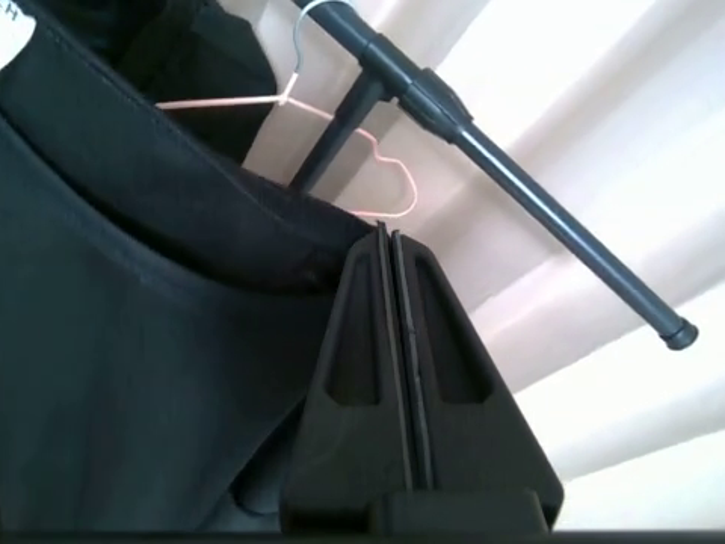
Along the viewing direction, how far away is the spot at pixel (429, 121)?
The depth of the spot at pixel (429, 121) is 344 millimeters.
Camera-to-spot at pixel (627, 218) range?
In camera coordinates, the spot at pixel (627, 218) has a depth of 535 millimeters.
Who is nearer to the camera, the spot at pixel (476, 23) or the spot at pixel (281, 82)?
Of the two, the spot at pixel (476, 23) and the spot at pixel (281, 82), the one nearest the camera is the spot at pixel (476, 23).
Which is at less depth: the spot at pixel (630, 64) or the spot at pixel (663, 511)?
Comparing how far the spot at pixel (630, 64) and the spot at pixel (663, 511) are from the camera, the nearer is the spot at pixel (630, 64).
